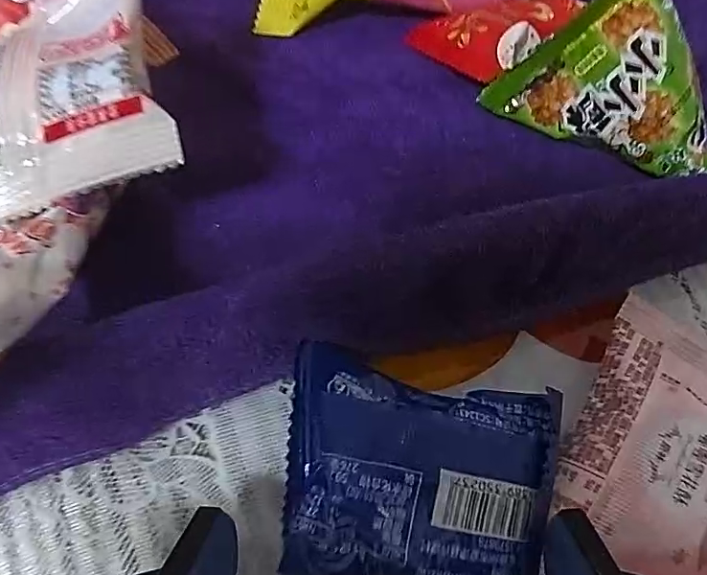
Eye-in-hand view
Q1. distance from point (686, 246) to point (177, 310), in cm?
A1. 14.2 centimetres

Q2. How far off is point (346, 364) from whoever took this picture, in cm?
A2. 13.1 centimetres

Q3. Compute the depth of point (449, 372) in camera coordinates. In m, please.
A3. 0.145 metres

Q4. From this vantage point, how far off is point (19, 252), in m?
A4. 0.106 metres

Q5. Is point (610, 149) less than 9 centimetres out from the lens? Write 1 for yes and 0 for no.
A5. 0

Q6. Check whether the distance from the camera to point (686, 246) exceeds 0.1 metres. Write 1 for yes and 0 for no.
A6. 1

